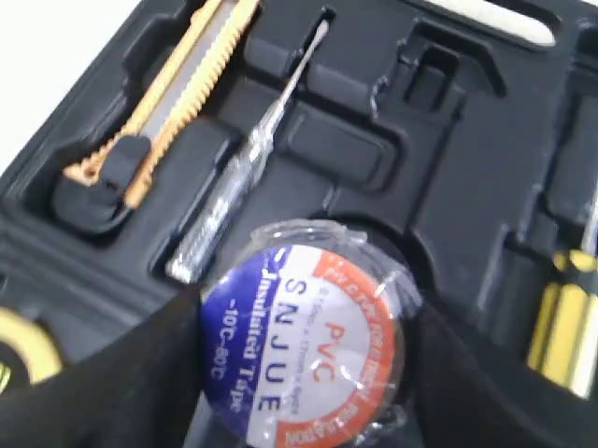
the tape roll at (313, 336) vs the spot at (521, 77) nearer = tape roll at (313, 336)
the orange knife at (163, 94) range from camera (centimetres) = 20.1
the thin screwdriver at (243, 159) range from camera (centimetres) = 18.8
estimated 3D distance, the thin screwdriver at (243, 159) to the orange knife at (163, 94) (centimetres) = 4.8
the spot at (252, 42) range from camera (centimetres) = 20.9
the spot at (596, 97) depth value (centimetres) = 21.1
proximity winner the spot at (342, 385) vs the spot at (155, 245) = spot at (342, 385)
range to the spot at (84, 312) (centimetres) = 16.1
